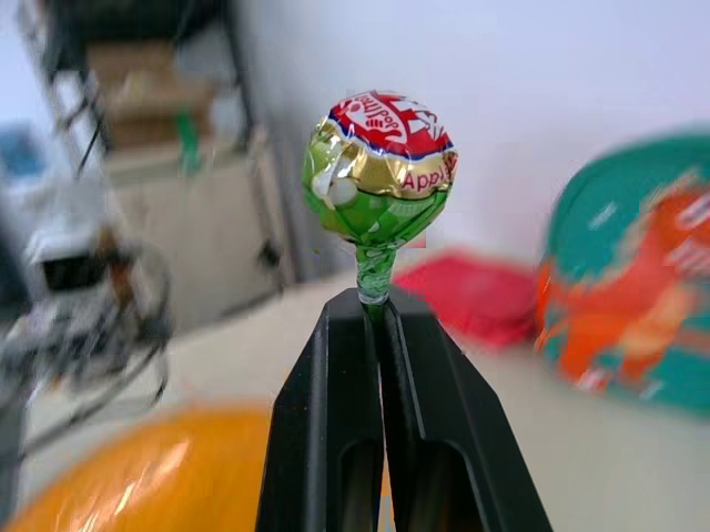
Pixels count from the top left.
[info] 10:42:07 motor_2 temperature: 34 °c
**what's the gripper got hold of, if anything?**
a wrapped lollipop

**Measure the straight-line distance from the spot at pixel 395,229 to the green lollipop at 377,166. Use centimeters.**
1.1 cm

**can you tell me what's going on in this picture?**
a black gripper is holding up a wrapped lollipop over a pale table, with colourful packages and some cluttered equipment blurred in the background.

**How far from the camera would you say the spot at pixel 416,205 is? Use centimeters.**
7.4 cm

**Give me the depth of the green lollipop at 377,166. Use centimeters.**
7.2 cm

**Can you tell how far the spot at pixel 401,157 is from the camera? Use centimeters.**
7.3 cm

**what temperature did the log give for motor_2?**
the log gives motor_2's temperature as 34 °c.

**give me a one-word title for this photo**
lollipop

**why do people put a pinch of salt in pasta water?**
it seasons the pasta as it cooks so it doesn't taste bland.

